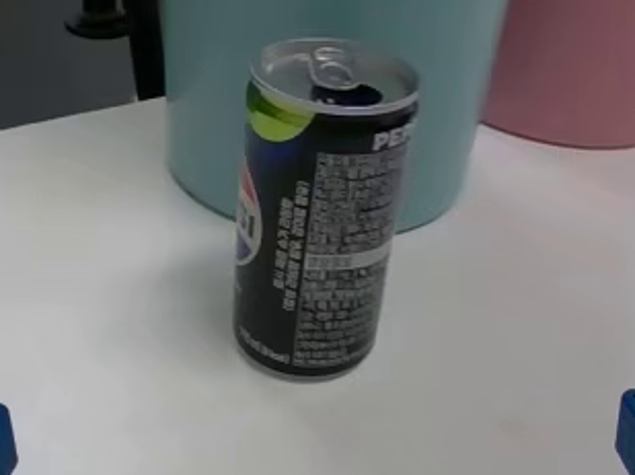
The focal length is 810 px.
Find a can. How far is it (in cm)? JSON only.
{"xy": [325, 144], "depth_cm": 22.8}
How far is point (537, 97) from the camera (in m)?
0.443
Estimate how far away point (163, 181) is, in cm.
38.0
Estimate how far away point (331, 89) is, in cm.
24.0
